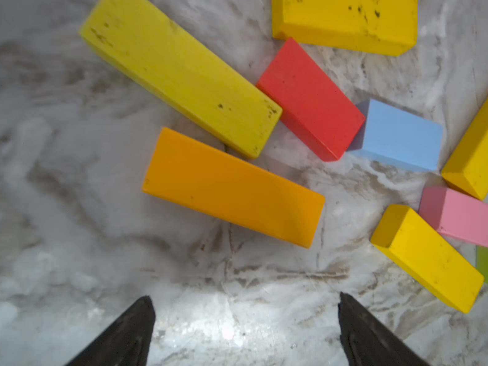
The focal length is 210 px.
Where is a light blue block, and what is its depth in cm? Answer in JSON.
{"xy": [398, 138], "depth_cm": 13.0}
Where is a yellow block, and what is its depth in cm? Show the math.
Pixel: (128, 31)
Endpoints: (162, 99), (203, 45)
Apparent span = sqrt((203 - 162)^2 + (99 - 45)^2) = 68 px
Physical span: about 3.1 cm
Depth = focal length * physical span / apparent span = 210 * 3.1 / 68 = 9.6 cm
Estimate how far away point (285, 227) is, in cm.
10.8
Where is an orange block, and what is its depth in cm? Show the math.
Pixel: (198, 177)
Endpoints: (152, 159), (319, 217)
Apparent span = sqrt((319 - 152)^2 + (217 - 159)^2) = 177 px
Physical span: about 8.9 cm
Depth = focal length * physical span / apparent span = 210 * 8.9 / 177 = 10.6 cm
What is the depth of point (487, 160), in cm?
15.3
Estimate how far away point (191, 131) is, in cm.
11.4
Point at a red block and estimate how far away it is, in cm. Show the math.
Pixel: (321, 116)
Endpoints: (271, 62), (348, 145)
Apparent span = sqrt((348 - 271)^2 + (145 - 62)^2) = 113 px
Physical span: about 6.1 cm
Depth = focal length * physical span / apparent span = 210 * 6.1 / 113 = 11.3 cm
